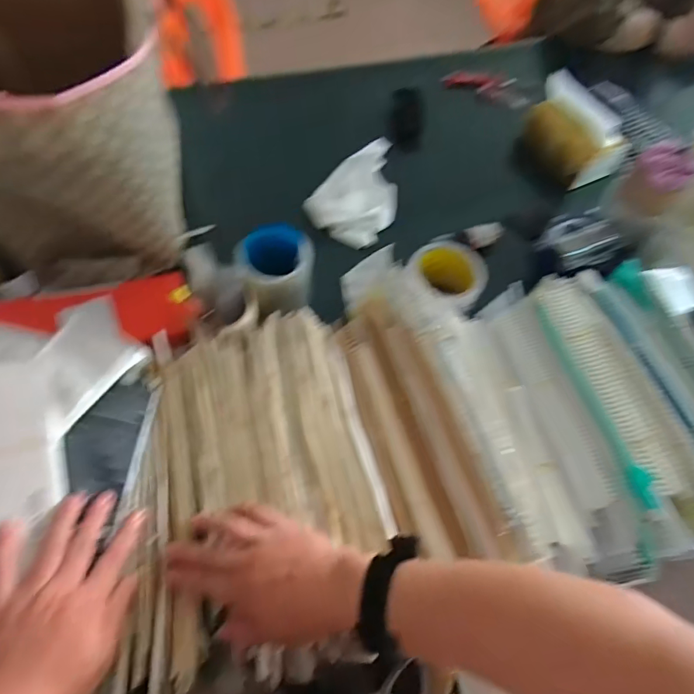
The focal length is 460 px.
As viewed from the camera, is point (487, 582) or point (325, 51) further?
point (325, 51)

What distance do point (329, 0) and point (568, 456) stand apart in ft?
8.319

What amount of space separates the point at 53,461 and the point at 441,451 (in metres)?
0.377

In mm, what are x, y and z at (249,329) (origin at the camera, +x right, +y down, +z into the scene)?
(-118, -21, 555)

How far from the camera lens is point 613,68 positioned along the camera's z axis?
1.025 metres

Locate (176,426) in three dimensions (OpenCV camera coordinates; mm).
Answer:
(-182, 85, 493)

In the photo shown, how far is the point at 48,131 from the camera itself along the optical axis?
413 millimetres

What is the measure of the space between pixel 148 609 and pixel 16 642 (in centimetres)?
9.8

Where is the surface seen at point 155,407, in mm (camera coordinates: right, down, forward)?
(-207, 65, 499)

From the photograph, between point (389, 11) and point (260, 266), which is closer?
point (260, 266)

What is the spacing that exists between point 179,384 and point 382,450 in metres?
0.237

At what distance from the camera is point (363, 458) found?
1.595ft

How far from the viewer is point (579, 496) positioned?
0.495 meters

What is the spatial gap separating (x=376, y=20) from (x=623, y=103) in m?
1.686

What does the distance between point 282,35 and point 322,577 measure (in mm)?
2314

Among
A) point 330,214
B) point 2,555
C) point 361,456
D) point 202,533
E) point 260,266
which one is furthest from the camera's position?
point 330,214

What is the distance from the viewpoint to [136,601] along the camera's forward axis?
1.338 ft

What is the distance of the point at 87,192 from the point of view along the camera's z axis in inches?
19.46

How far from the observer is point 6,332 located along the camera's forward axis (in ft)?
1.581

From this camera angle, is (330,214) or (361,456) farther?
(330,214)

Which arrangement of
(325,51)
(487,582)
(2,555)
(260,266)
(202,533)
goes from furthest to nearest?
(325,51) > (260,266) > (202,533) > (2,555) > (487,582)

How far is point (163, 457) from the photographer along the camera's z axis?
1.555 ft

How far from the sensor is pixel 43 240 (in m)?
0.580
